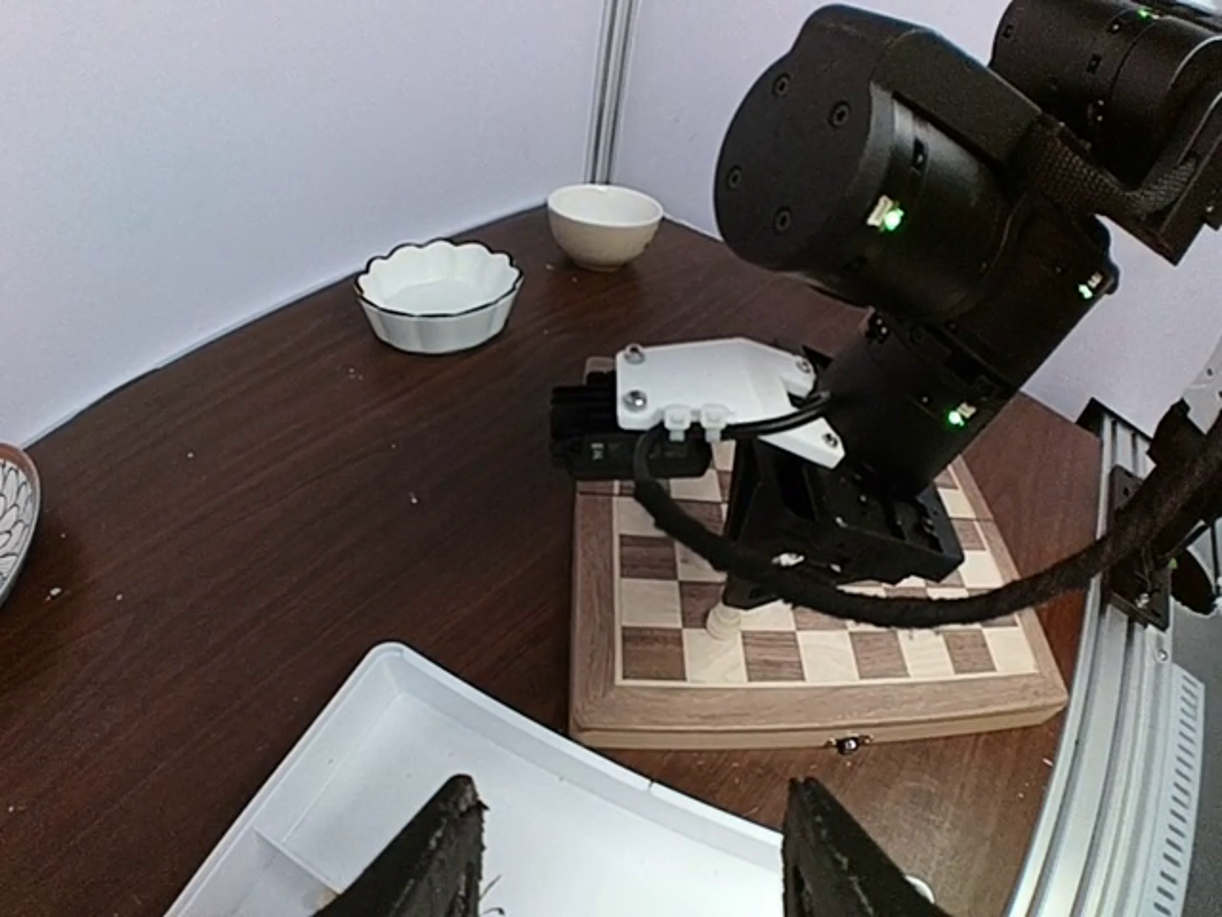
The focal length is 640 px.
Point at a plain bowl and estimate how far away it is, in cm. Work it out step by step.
Pixel: (621, 228)
Edges: (550, 227), (657, 227)
Span in the image = 657 − 550 = 107 px
Physical span ≈ 10.4 cm
Depth = focal length × physical span / span in the image = 640 × 10.4 / 107 = 62.2 cm
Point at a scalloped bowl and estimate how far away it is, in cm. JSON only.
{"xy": [417, 295], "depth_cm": 53.9}
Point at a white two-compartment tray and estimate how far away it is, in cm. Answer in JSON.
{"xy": [583, 839], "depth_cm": 25.2}
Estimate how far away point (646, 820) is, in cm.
26.1
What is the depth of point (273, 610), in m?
0.313
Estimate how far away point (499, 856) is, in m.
0.241
